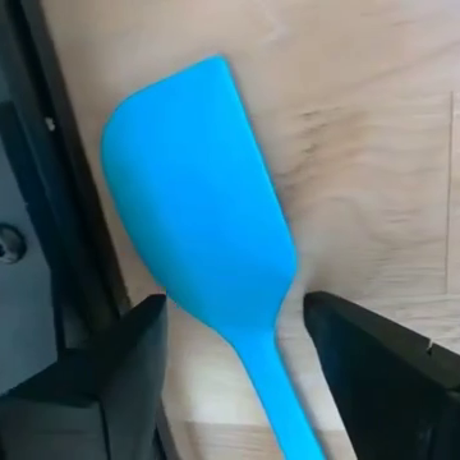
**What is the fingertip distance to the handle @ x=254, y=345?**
16 millimetres

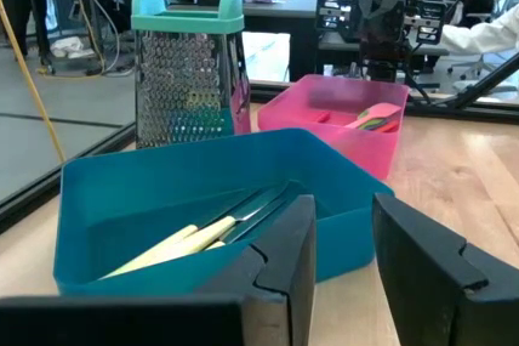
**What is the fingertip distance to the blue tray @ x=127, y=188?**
341 millimetres

